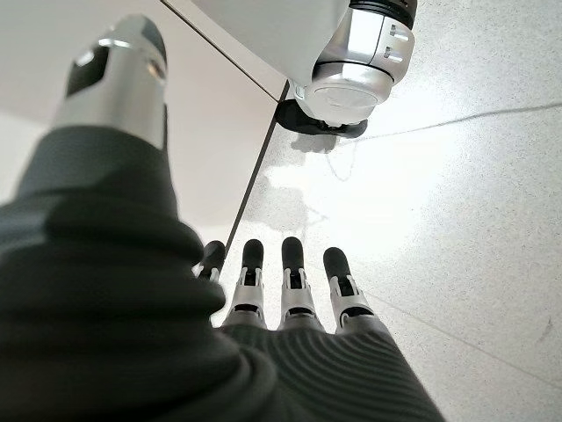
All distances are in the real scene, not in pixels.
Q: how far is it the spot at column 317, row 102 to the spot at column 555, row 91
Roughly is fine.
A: Roughly 45 cm in a straight line.
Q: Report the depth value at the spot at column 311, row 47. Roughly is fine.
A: I'd estimate 22 cm.
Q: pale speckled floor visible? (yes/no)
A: Yes
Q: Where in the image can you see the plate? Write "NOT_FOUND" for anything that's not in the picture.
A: NOT_FOUND
